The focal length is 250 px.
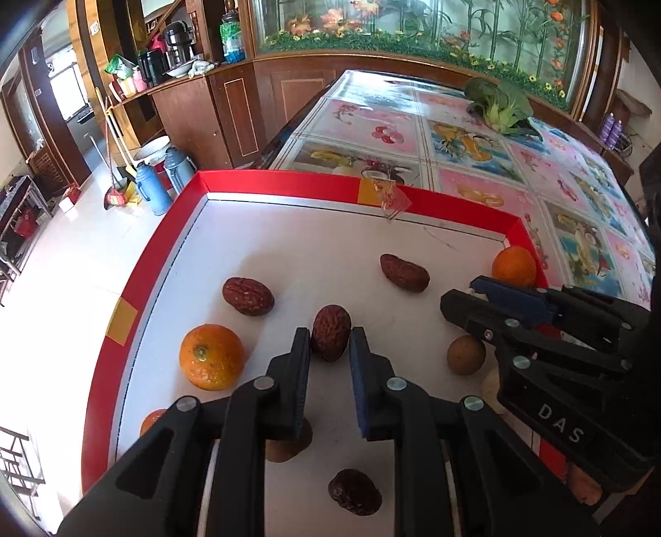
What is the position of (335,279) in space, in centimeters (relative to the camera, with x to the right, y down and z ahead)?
(0.4, 0.4, 15.3)

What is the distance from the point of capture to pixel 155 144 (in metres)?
1.24

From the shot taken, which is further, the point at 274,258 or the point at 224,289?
the point at 274,258

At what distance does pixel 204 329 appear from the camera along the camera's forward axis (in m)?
0.11

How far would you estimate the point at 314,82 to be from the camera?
100.5cm

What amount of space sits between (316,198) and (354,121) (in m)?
0.18

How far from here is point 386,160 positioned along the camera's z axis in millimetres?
242

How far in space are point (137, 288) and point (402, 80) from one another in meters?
0.62

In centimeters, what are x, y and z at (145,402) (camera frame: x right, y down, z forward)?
(-10.5, 7.5, 10.4)

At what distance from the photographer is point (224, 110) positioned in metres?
1.06

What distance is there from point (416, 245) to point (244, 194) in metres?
0.14

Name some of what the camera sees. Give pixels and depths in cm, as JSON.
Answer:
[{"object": "red-rimmed tray", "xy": [288, 185], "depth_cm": 17.7}, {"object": "wrinkled red date", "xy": [330, 338], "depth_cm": 11.7}]

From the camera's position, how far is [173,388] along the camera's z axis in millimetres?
112

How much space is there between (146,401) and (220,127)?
55.85 inches

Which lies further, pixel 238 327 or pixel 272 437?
pixel 238 327

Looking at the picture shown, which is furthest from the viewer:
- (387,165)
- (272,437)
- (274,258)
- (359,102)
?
(359,102)

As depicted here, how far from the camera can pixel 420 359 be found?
12.6 centimetres

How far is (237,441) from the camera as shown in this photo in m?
0.05
